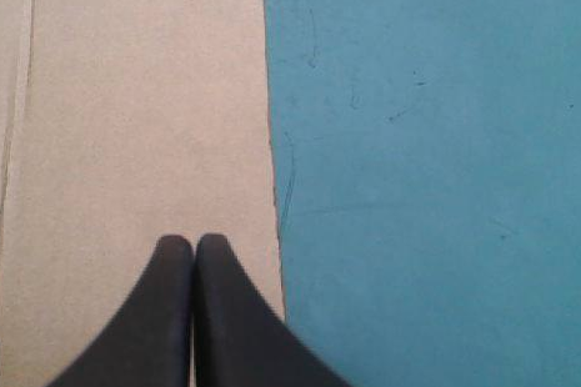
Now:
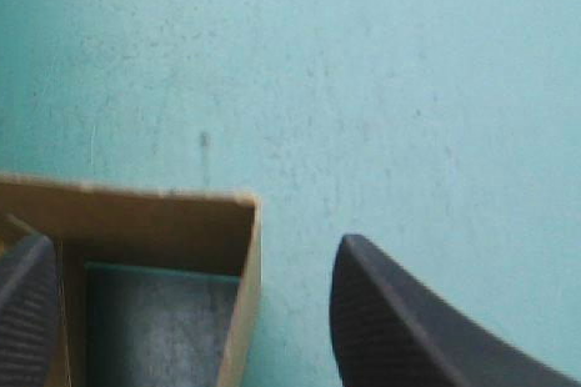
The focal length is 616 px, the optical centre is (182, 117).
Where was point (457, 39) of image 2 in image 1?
out of view
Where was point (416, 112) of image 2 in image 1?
out of view
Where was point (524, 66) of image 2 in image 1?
out of view
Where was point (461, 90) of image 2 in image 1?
out of view
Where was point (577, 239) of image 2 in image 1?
out of view
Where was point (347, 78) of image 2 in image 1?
out of view
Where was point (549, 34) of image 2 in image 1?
out of view
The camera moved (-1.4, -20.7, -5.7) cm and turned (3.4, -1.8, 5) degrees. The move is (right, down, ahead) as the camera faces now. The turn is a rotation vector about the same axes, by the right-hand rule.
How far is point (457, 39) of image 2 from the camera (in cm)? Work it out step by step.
Same point in image 1: out of view, so can't triangulate
Depth by eye ≈ 39.5 cm
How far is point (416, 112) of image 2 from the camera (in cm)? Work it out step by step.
Same point in image 1: out of view, so can't triangulate
Depth by eye ≈ 37.9 cm
